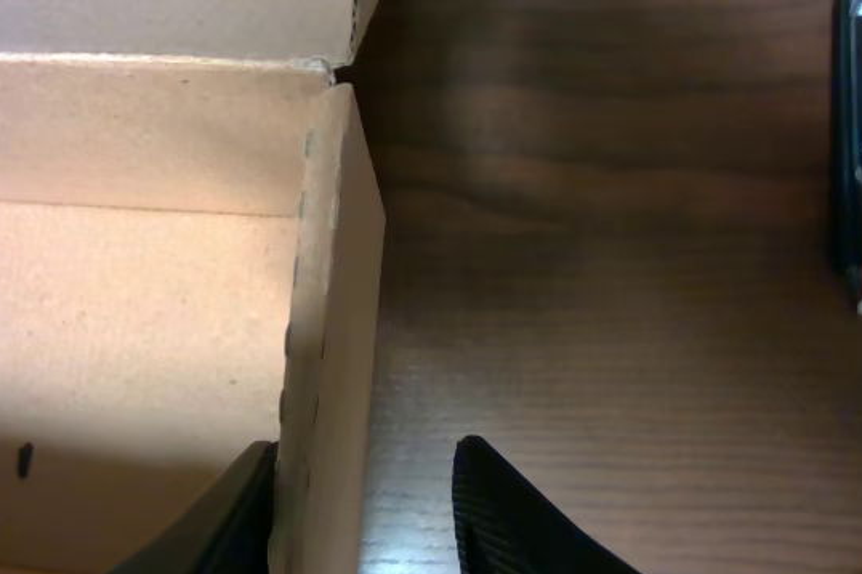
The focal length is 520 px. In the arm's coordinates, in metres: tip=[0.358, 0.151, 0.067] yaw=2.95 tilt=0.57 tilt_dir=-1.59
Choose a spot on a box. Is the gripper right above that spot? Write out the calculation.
Box: pixel (122, 215)
Going straight down, the gripper lands at: (392, 422)
Error right in the image ≈ -0.096 m
Error up in the image ≈ 0.072 m
Image right, in the arm's axes = (cos(yaw), sin(yaw)) = (cos(2.95), sin(2.95)) = (-0.982, 0.190)
Image up, in the arm's axes = (-sin(yaw), cos(yaw)) = (-0.190, -0.982)
Move = error right × image right + error up × image up = -0.096 × (-0.982, 0.190) + 0.072 × (-0.190, -0.982) = (0.081, -0.089) m
Goal = tip + move = (0.358, 0.151) + (0.081, -0.089) = (0.439, 0.062) m
Distance to move = √(0.081² + (-0.089)²) = 0.120 m
Lined up (within 0.02 m)? 0.120 ≥ 0.02, so no
